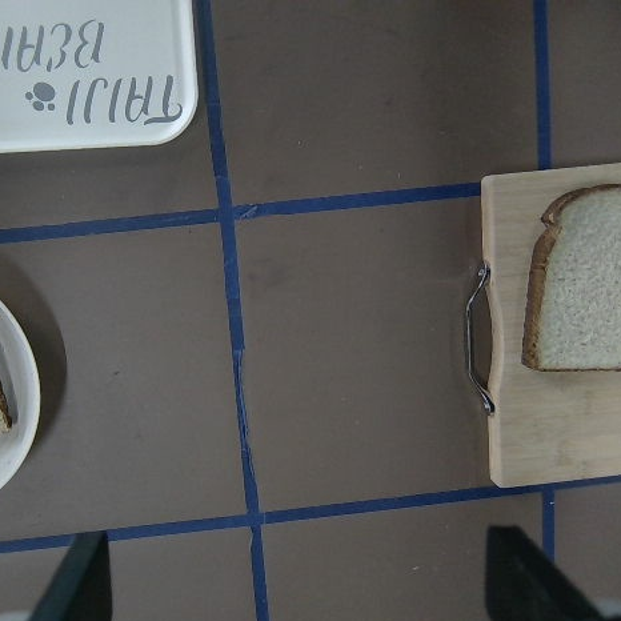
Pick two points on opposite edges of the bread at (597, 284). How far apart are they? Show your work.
Physical size ≈ 13.0 cm
Opposite edges: (597, 187), (597, 368)
Size in the image = 368 - 187 = 181 px
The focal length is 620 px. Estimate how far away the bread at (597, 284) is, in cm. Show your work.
Distance from the camera = focal length × physical size / size in the image = 620 × 13.0 / 181 = 44.5 cm
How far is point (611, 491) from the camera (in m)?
0.496
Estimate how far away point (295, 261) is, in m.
0.456
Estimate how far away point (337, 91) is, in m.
0.438
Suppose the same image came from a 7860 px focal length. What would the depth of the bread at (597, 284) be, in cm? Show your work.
Distance from the camera = focal length × physical size / size in the image = 7860 × 13.0 / 181 = 564.5 cm
